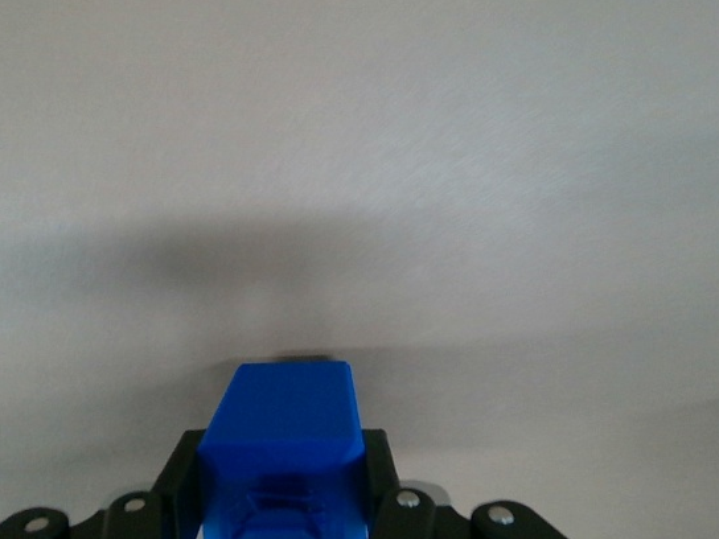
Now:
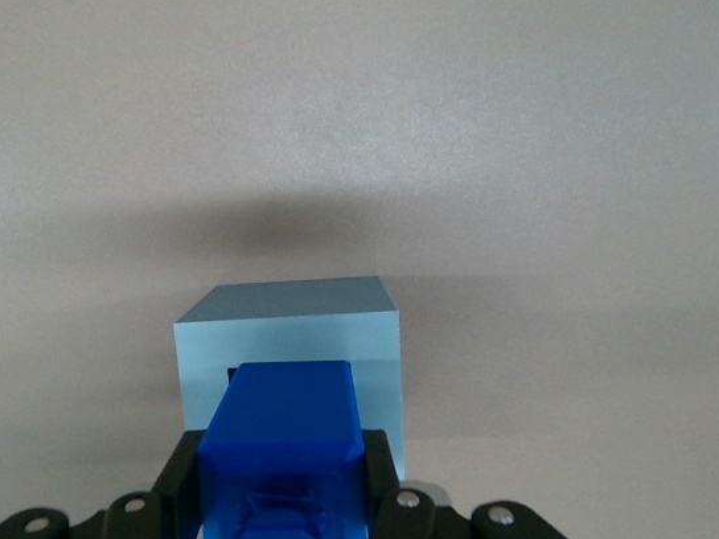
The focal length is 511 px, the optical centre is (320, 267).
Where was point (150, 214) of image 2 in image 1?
out of view
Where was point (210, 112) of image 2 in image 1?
out of view
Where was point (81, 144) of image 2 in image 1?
[687, 213]
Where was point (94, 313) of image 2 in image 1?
[691, 419]
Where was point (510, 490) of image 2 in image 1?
out of view
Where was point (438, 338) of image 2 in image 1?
out of view
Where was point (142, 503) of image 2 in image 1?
on the gripper
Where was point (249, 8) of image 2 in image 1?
out of view
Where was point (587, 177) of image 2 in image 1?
out of view
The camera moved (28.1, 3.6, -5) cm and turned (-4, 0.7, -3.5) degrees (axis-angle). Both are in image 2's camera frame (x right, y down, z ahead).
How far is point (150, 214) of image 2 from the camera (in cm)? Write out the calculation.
In image 1: out of view, so can't triangulate
Estimated depth ≈ 27.0 cm
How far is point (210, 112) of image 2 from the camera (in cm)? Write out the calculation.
In image 1: out of view, so can't triangulate
Estimated depth ≈ 26.2 cm
